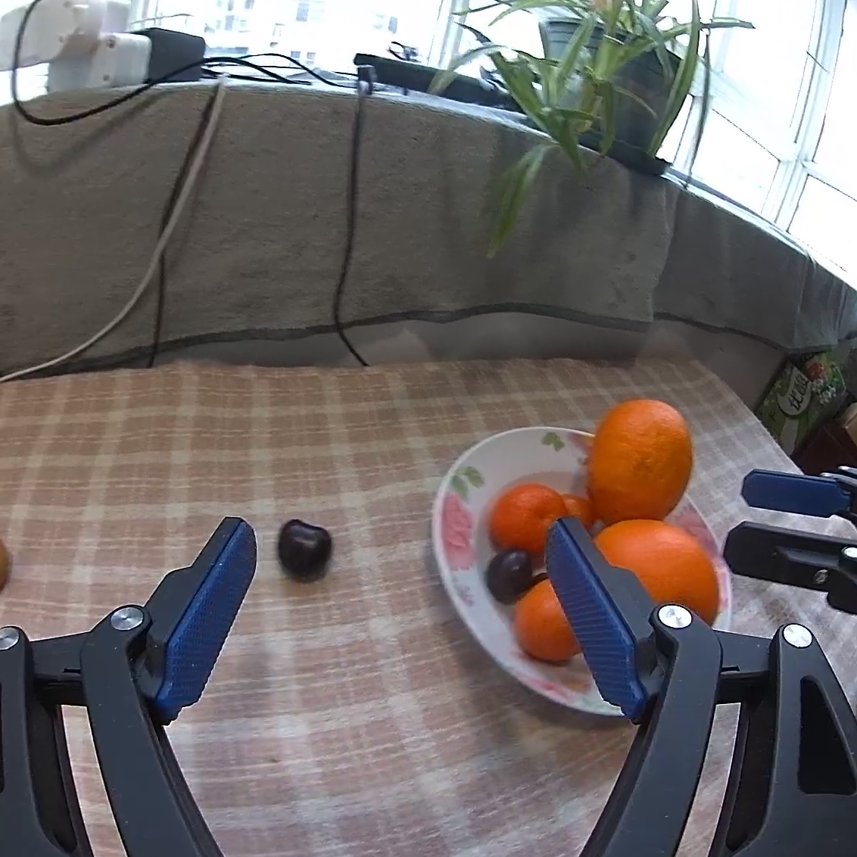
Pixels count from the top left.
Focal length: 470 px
Putting the potted spider plant and the loose dark cherry located at (304,550) in a lunchbox without changing their sideways order in the image, on which side does the loose dark cherry located at (304,550) end up: left or right?
Answer: Left.
Does moving the potted spider plant leftward, as the camera sees it, eat into the gap between it and the loose dark cherry located at (304,550)?
Answer: Yes.
